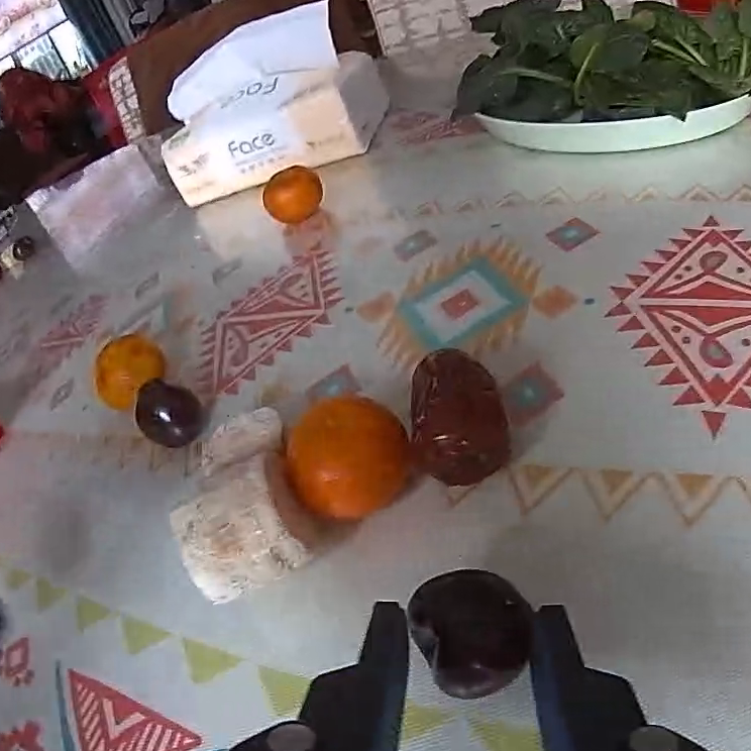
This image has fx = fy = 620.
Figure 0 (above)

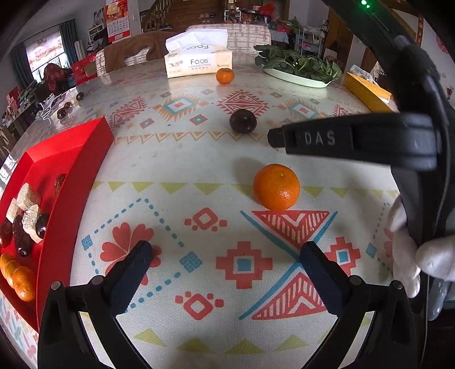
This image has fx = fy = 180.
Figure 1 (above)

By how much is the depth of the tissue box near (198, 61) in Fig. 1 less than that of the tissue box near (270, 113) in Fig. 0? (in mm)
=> 49
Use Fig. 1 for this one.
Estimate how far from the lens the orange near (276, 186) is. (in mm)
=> 112
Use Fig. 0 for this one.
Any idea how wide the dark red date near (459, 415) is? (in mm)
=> 26
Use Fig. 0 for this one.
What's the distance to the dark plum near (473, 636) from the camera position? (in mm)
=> 120
